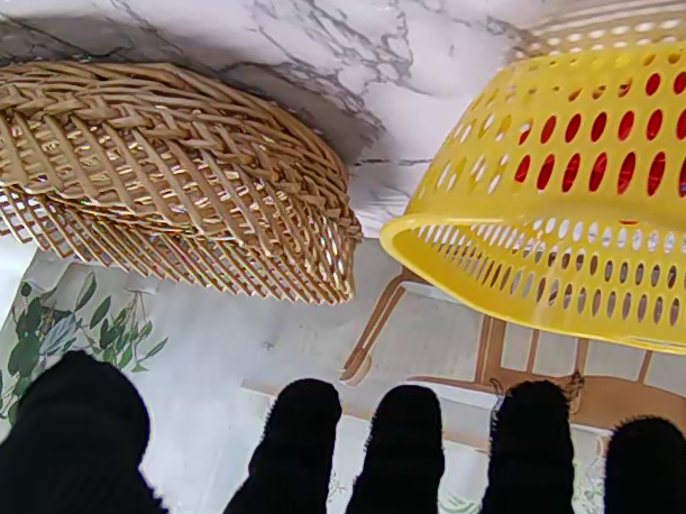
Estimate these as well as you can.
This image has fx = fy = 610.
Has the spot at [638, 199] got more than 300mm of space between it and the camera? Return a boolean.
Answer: False
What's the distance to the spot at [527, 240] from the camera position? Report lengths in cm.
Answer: Close to 29cm.
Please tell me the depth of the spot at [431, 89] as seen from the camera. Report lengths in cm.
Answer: Maybe 25cm.
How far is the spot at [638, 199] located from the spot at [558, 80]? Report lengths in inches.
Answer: 2in or so.
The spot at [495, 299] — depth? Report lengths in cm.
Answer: Its depth is about 29cm.
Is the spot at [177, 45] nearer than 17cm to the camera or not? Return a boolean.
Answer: False
